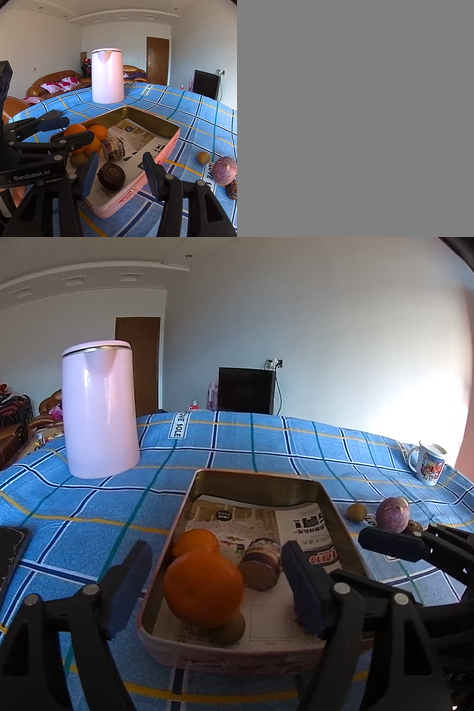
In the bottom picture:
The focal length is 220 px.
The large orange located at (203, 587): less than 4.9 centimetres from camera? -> No
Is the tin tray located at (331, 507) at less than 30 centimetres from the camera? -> Yes
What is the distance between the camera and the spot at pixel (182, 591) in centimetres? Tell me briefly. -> 10.3 centimetres from the camera.
